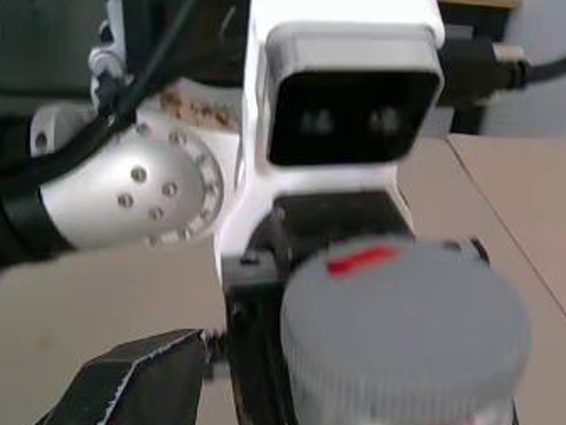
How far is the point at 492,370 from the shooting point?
109 millimetres

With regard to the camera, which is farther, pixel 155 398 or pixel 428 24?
pixel 428 24

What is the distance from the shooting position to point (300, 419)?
0.412ft

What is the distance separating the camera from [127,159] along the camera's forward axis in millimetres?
249

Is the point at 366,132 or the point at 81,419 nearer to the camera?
the point at 81,419

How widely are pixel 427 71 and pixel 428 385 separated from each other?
0.271ft

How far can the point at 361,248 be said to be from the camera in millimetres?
149

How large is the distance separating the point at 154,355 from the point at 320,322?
4.6 cm

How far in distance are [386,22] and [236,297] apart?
7.8 centimetres

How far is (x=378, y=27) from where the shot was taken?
0.162 meters

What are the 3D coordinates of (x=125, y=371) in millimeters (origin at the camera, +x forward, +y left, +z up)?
(76, 18, -18)

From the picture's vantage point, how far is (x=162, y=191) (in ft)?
0.833

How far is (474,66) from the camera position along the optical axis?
0.185 m

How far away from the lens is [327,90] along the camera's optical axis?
0.160 m

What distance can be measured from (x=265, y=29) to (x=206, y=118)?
0.101m

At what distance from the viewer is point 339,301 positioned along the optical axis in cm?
12.8

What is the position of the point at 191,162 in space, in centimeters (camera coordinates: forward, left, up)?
(25.5, 3.3, 1.8)

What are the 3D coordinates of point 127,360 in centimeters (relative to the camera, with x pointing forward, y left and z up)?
(7.9, 1.8, -1.7)

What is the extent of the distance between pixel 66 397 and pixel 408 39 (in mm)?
121

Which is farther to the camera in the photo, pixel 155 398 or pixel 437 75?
pixel 437 75

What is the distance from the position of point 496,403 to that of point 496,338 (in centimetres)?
1.2
